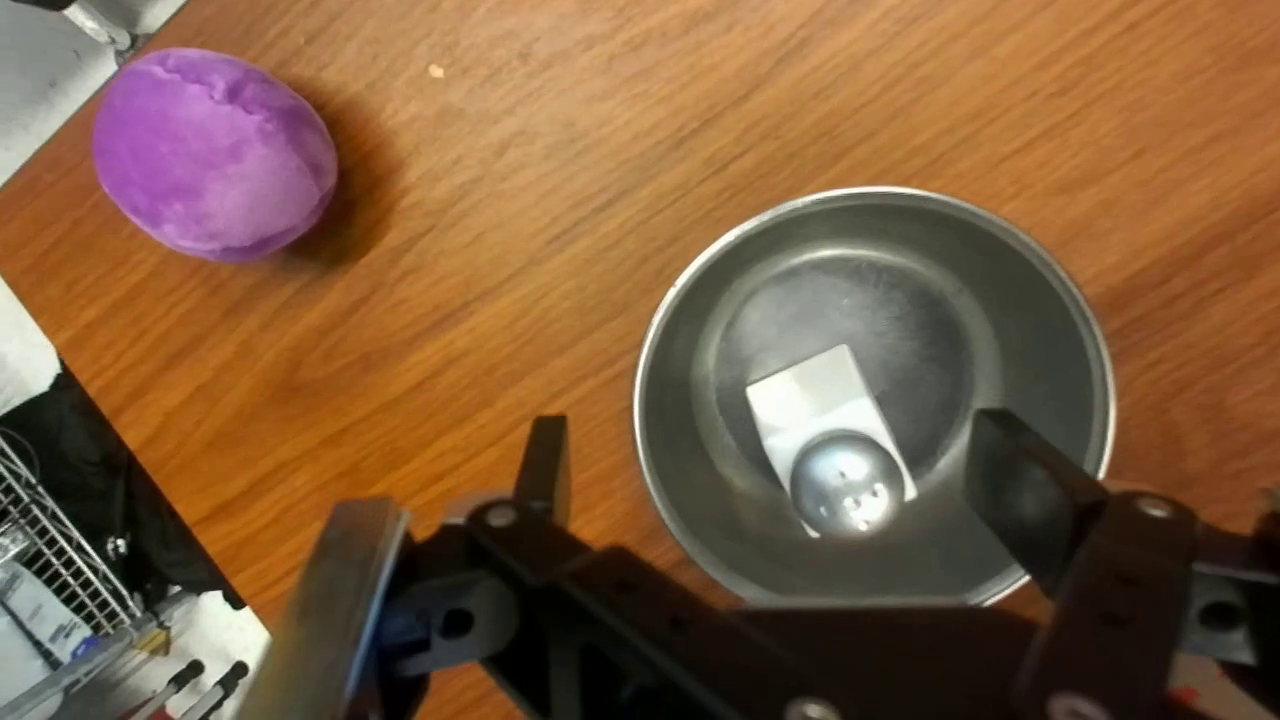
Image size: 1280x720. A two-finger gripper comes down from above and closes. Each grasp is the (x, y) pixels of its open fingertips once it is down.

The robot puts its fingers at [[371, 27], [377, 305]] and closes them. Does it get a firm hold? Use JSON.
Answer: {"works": false, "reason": "misses"}

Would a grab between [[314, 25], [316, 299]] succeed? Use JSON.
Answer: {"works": false, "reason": "slips"}

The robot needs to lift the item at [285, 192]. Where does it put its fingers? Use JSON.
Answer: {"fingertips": [[239, 24], [240, 291]]}

